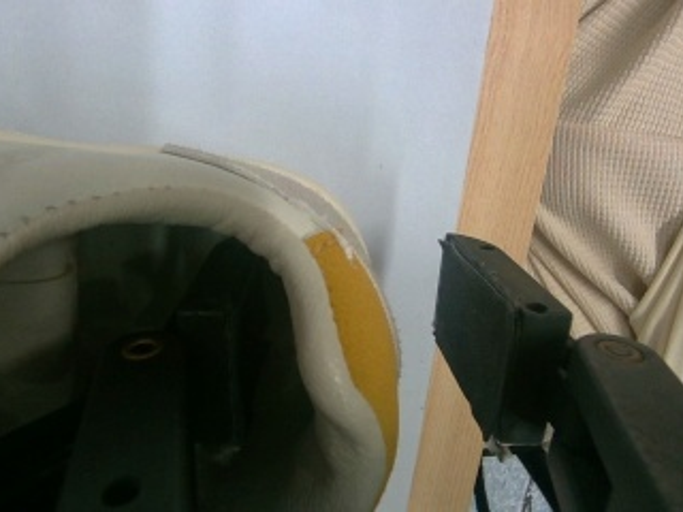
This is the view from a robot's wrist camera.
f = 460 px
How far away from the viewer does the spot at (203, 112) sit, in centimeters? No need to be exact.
11 cm
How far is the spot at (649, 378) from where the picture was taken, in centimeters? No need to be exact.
7 cm
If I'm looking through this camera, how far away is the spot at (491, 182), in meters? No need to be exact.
0.17 m
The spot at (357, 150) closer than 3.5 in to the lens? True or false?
False
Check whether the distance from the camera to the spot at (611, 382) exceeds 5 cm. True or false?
True
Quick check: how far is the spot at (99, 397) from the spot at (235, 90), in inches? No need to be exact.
3 in
